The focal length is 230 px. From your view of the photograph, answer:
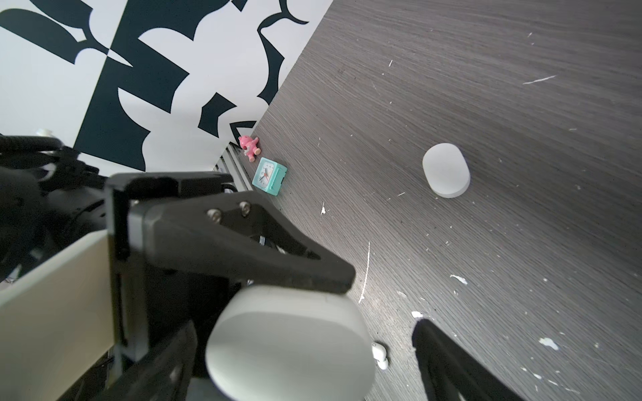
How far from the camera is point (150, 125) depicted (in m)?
0.526

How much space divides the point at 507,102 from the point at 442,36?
5.30 inches

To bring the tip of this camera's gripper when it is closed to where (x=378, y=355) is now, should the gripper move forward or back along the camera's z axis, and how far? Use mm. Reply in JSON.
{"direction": "forward", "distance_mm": 172}

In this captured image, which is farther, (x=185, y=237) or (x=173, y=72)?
(x=173, y=72)

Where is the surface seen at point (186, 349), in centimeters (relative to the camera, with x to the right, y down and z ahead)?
(-4.6, 5.3, 8.6)

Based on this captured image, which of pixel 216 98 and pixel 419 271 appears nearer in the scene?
pixel 419 271

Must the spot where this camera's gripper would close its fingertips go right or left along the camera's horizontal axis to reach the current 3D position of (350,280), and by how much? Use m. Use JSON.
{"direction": "right", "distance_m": 0.017}

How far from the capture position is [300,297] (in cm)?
7.7

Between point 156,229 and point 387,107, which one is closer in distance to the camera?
point 156,229

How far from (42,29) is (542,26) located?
2.332 feet

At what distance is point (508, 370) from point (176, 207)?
30.0 cm

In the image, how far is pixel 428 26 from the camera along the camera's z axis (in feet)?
1.091

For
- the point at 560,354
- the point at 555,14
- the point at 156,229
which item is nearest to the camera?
the point at 156,229

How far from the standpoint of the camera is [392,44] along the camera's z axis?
36.7 cm

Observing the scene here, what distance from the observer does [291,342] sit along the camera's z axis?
69mm

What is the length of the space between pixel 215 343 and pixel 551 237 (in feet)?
0.946

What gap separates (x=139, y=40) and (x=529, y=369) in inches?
28.18

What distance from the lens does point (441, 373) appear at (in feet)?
0.253

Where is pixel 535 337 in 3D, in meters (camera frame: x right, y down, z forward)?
(0.204, 0.111, 0.199)

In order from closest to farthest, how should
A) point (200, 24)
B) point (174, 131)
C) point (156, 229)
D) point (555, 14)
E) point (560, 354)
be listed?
point (156, 229), point (560, 354), point (555, 14), point (200, 24), point (174, 131)

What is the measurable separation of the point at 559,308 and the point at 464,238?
0.085 metres

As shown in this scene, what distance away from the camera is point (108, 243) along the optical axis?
3.59 inches

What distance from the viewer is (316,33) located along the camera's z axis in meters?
0.503

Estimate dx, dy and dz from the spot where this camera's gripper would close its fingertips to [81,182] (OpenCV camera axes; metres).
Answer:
(-0.172, -0.066, 0.079)

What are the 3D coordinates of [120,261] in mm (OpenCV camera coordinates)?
(-73, 22, 89)

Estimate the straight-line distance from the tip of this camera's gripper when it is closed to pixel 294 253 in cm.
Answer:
3.1

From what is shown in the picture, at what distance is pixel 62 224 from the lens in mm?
127
